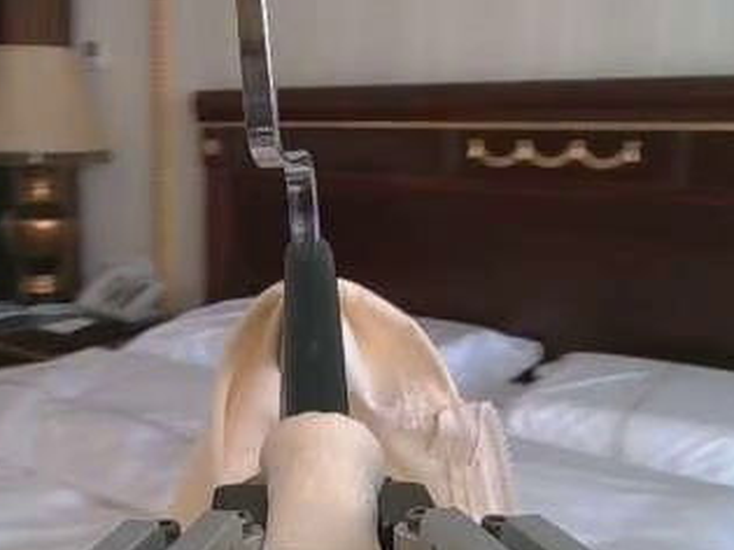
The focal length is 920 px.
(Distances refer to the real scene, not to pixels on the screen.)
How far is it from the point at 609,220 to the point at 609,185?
69 millimetres

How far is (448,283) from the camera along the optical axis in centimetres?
209.8

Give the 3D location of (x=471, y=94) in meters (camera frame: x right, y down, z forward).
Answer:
(0.218, -0.382, 1.991)

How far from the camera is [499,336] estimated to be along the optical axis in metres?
1.992

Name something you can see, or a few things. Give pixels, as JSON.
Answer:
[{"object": "hook", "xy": [252, 1]}]

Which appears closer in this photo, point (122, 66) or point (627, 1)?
point (627, 1)

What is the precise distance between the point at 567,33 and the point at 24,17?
1782mm

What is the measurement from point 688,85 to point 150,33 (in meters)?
1.483

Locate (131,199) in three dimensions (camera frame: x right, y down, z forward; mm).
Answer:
(-707, -226, 2699)

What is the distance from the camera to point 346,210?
2.222 meters

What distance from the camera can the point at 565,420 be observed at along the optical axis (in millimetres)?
1485

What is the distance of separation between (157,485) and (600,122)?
44.94 inches

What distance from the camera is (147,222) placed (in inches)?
105.28

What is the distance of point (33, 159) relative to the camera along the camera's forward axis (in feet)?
8.109

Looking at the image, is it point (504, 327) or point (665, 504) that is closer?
point (665, 504)

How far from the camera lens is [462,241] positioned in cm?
206.5

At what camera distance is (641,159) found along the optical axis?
182.5 centimetres
